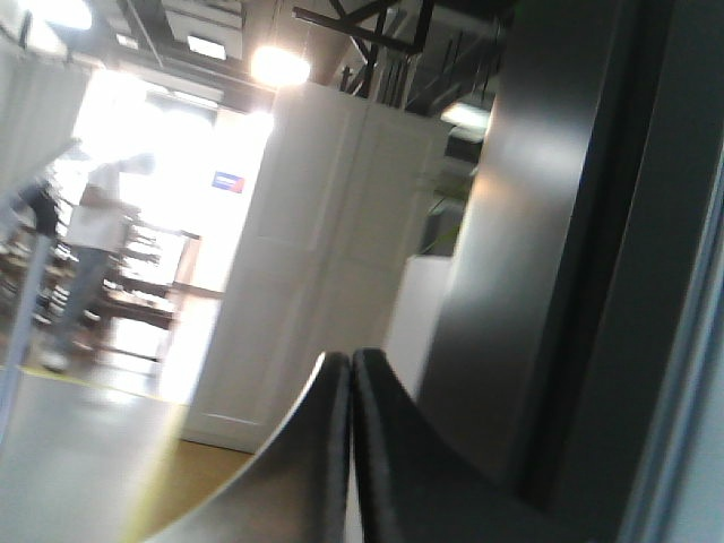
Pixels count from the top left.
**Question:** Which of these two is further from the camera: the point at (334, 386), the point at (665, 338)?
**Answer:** the point at (665, 338)

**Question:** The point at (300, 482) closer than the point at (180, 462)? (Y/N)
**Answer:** Y

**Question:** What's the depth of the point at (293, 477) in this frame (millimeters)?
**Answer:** 71mm

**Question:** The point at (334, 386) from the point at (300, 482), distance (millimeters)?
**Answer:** 28mm

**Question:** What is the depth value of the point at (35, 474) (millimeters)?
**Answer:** 2013mm

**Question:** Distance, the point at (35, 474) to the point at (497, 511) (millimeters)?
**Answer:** 2383mm

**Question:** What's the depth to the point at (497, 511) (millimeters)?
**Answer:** 62mm

